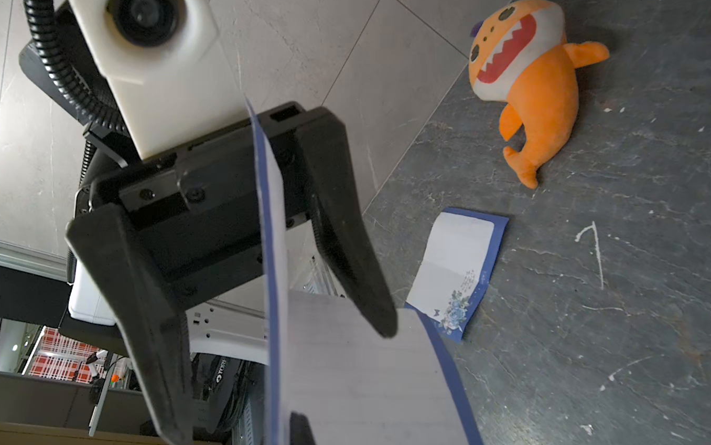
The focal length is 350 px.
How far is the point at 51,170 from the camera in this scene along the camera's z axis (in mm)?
543

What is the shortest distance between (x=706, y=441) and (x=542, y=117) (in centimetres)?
31.6

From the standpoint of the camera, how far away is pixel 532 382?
1.404 feet

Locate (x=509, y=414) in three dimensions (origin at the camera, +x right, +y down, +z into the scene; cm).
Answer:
(16.9, 20.4, 43.5)

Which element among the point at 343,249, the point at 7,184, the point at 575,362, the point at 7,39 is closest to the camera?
the point at 343,249

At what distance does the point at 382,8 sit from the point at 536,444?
0.62 m

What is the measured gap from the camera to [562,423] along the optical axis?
1.302 feet

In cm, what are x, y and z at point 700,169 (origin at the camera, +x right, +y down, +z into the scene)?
(30.5, -4.4, 38.4)

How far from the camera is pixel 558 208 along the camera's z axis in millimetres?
468

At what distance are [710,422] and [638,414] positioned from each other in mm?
43

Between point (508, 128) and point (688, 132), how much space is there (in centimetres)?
17.0

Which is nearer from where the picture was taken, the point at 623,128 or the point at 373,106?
the point at 623,128

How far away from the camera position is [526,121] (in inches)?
19.10

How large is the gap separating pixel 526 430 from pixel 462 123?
42.5 centimetres

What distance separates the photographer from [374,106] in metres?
0.72

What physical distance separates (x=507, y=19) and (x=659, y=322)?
36.0cm

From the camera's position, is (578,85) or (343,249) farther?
(578,85)

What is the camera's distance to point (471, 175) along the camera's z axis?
1.918 feet

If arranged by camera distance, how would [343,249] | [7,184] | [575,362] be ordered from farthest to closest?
[7,184] → [575,362] → [343,249]

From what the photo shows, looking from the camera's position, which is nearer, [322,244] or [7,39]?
[322,244]

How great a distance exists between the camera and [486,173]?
0.56 metres

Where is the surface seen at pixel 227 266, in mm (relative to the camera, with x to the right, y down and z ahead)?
(-62, 20, 158)

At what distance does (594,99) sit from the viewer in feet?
1.57
